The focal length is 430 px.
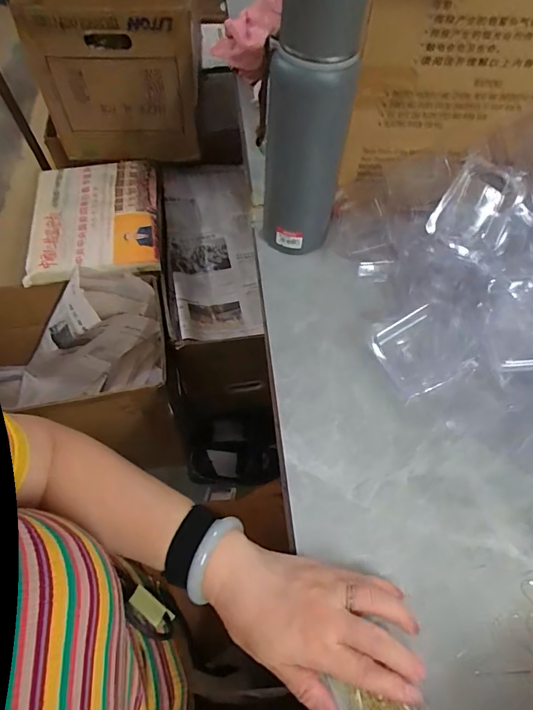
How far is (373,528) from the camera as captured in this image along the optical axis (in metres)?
0.383

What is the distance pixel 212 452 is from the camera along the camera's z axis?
3.818ft

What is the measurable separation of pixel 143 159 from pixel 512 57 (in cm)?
92.4

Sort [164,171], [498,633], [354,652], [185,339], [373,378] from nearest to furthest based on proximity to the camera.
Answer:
[354,652], [498,633], [373,378], [185,339], [164,171]

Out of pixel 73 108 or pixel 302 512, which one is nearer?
pixel 302 512

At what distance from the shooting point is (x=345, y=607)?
1.034 ft

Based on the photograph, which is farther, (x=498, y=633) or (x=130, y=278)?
(x=130, y=278)

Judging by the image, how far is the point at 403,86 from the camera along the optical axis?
459 millimetres

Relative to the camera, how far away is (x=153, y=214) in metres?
1.013

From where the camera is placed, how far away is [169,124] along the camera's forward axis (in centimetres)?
104.0

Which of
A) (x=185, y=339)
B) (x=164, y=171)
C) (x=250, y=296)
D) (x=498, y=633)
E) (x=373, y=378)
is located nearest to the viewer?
(x=498, y=633)

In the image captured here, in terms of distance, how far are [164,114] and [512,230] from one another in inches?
33.99

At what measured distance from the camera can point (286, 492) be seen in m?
0.404

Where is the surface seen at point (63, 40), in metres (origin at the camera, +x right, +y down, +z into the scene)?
(-0.412, -0.638, 0.876)

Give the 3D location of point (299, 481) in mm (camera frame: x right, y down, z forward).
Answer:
(30, 118, 402)

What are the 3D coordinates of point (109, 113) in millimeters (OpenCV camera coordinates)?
(-362, -559, 999)

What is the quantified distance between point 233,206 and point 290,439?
937 millimetres

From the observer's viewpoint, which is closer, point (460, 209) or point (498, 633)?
point (498, 633)

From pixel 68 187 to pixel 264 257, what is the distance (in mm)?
726

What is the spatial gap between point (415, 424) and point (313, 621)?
0.213 meters

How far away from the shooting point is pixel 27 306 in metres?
0.993

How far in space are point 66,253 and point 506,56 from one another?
0.821 metres

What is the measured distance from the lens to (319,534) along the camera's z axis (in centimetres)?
37.8
